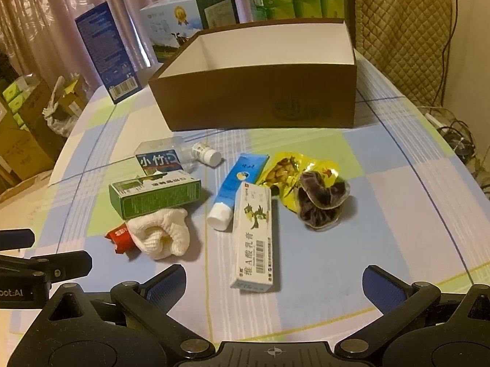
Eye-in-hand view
Prompt: gripper aperture needed for the white medicine carton located at [251, 269]?
a. 16.7 centimetres
b. 10.6 centimetres
c. 6.7 centimetres
d. 4.2 centimetres
Response: d

Prompt: For this photo, is the white medicine carton located at [251, 269] or the red candy wrapper closer to the camera?
a. the white medicine carton
b. the red candy wrapper
Response: a

Prompt: I'd like to know the distance between the white medicine carton located at [251, 269] and the large brown box located at [265, 74].
a. 15.9 centimetres
b. 9.3 centimetres
c. 27.4 centimetres
d. 47.1 centimetres
Response: c

Prompt: How far are the red candy wrapper located at [120, 235] and the blue tube located at [247, 169] from each other?
a. 44.6 centimetres
b. 20.6 centimetres
Response: b

